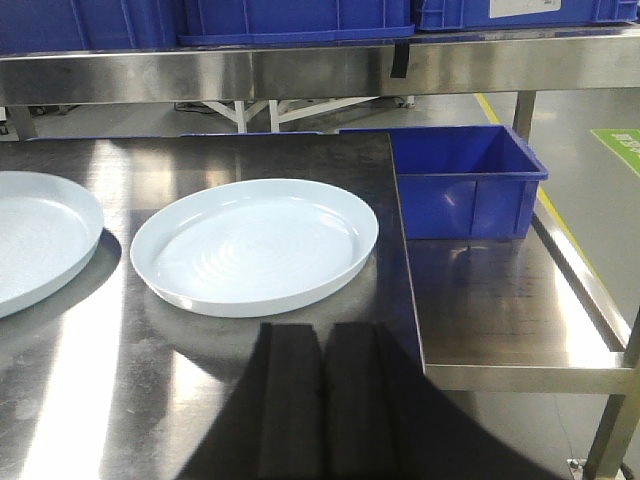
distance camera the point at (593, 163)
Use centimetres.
Roughly 195 centimetres.
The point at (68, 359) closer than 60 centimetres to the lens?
Yes.
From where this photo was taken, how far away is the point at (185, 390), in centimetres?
Roughly 27 centimetres.
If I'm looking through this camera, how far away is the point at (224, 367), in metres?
Roughly 0.28 metres.
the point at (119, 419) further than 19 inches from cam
No.
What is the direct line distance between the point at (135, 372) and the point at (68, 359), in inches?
Roughly 2 inches.
